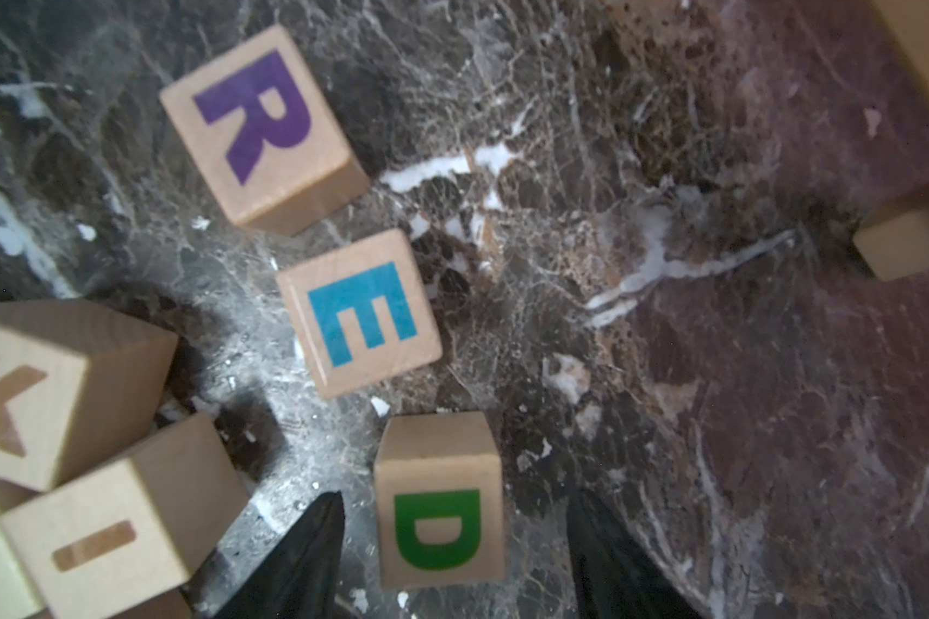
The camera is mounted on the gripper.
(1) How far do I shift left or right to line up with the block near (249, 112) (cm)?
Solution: left 4.2 centimeters
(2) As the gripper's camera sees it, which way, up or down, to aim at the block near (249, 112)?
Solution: up
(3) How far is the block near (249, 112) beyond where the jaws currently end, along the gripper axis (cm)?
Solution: 2.1 centimeters
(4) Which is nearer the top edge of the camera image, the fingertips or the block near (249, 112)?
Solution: the block near (249, 112)
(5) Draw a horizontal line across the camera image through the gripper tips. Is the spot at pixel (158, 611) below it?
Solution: yes
